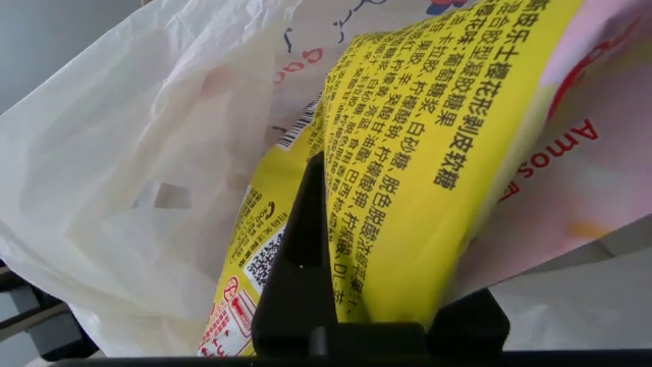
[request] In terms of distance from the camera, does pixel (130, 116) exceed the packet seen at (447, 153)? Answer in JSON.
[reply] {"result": true}
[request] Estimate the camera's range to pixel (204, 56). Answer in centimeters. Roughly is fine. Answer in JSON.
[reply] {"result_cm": 12}
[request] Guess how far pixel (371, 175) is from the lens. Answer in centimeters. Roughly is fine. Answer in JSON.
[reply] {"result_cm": 7}
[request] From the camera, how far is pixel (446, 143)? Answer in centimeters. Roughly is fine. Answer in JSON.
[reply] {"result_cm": 6}
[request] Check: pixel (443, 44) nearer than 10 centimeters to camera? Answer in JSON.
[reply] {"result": true}
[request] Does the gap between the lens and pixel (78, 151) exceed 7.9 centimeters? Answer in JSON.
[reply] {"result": true}
